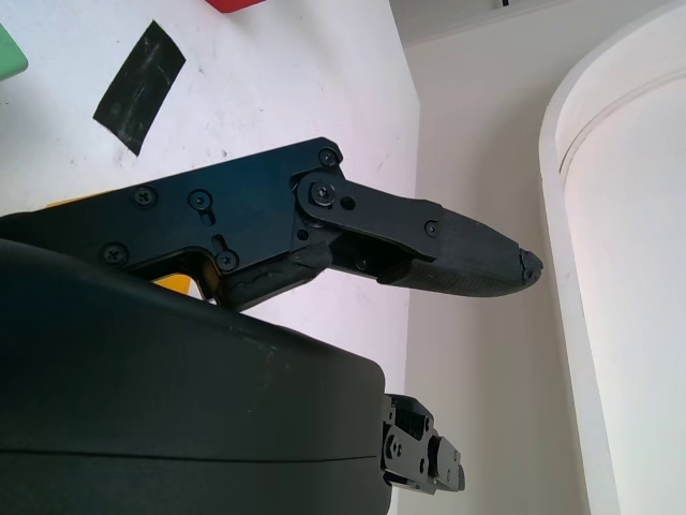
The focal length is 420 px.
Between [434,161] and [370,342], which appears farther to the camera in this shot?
[434,161]

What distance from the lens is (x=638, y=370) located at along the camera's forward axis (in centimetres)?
69.0

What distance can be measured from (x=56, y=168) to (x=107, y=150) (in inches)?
1.19

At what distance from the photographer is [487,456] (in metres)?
0.661

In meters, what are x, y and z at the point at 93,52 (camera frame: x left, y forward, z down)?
(0.131, 0.213, -0.105)

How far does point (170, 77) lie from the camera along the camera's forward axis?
26.1 centimetres

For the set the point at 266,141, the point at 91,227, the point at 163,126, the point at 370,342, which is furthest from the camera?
the point at 370,342

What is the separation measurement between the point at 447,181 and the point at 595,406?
20.29 inches

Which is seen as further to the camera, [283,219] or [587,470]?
[587,470]

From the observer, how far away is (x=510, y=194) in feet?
2.841

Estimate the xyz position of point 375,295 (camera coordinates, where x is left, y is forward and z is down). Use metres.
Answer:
(-0.032, 0.563, 0.049)

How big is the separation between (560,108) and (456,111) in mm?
242

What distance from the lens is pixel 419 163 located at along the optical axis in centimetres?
95.7

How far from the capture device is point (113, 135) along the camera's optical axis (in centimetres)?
21.9

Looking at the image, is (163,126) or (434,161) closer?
(163,126)

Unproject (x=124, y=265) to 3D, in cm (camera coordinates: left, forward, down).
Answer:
(3.8, 7.1, 0.1)

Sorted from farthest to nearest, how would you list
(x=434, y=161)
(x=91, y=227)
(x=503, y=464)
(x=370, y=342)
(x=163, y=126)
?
(x=434, y=161), (x=503, y=464), (x=370, y=342), (x=163, y=126), (x=91, y=227)

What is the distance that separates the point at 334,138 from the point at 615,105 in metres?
0.792

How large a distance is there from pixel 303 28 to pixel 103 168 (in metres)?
0.312

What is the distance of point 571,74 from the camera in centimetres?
87.7

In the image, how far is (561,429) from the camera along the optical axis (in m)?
0.649

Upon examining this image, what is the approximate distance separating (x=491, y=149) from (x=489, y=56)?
0.295m

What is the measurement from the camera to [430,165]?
94.6cm
